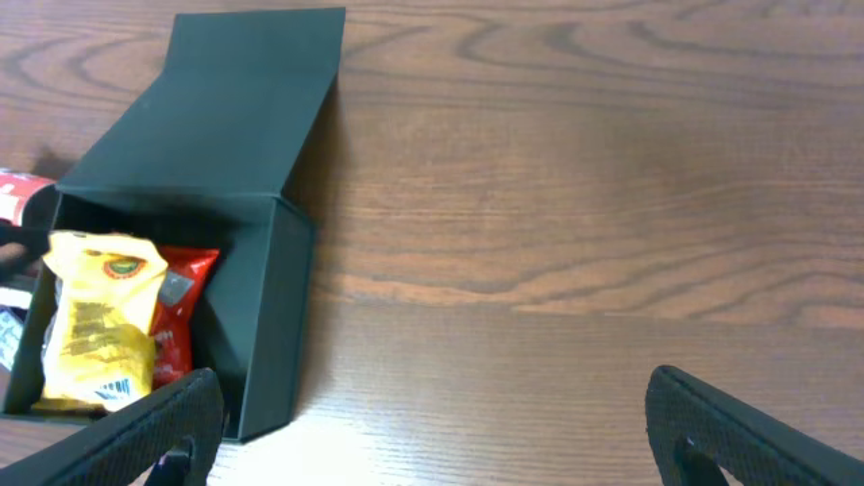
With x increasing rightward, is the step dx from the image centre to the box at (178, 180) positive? no
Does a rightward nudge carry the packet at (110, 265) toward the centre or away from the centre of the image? toward the centre
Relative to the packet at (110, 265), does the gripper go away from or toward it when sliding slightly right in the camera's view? away from
